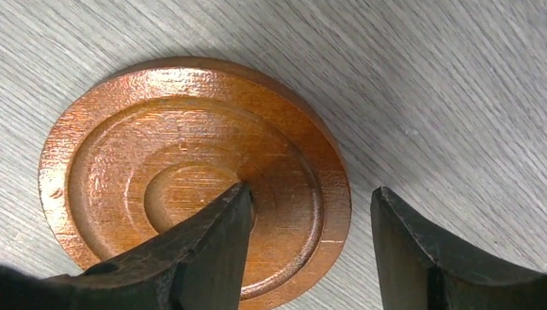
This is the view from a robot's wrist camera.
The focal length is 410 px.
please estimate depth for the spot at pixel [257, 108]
13.1 cm
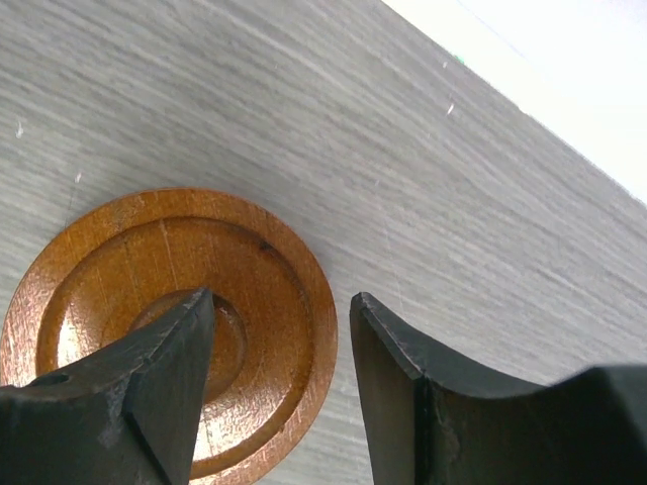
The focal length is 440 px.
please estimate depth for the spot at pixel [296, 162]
16.3 cm
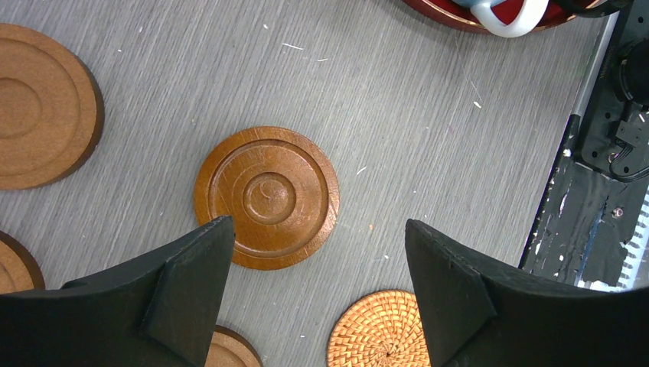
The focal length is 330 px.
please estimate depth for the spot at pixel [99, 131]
23.3 cm
